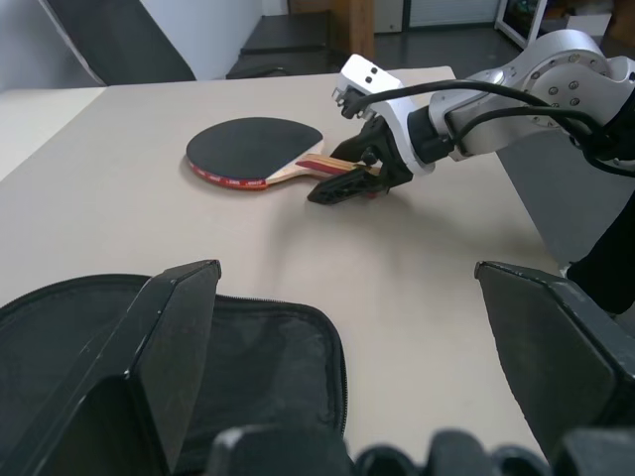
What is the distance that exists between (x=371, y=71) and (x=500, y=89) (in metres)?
0.11

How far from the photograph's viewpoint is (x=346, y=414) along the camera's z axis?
0.786 feet

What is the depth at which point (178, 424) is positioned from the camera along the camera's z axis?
2.77 inches

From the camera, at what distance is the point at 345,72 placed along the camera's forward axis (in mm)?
328

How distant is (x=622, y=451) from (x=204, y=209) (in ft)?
1.35

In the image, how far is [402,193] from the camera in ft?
1.29

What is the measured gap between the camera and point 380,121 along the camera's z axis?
1.160ft

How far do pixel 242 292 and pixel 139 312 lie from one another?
0.867 feet

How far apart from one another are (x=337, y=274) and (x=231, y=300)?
0.295 feet

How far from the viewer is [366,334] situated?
28.2 centimetres

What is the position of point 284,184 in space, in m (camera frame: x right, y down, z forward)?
(-0.036, -0.060, 0.437)

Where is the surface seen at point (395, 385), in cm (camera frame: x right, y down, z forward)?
(5.1, 9.5, 25.0)

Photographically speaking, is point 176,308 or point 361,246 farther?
point 361,246

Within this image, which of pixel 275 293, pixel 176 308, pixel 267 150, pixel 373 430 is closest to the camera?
pixel 176 308

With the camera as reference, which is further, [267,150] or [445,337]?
[267,150]

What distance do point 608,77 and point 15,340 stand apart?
479 millimetres

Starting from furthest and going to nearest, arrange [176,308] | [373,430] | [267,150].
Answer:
[267,150]
[373,430]
[176,308]

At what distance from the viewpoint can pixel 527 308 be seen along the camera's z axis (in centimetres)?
7.9

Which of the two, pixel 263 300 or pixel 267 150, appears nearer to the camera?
pixel 263 300

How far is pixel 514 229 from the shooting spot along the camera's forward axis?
0.35 meters

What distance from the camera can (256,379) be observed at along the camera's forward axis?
0.847 feet

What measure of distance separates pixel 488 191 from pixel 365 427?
0.875 feet

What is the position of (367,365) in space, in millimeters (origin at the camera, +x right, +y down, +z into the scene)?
(35, 87, 263)
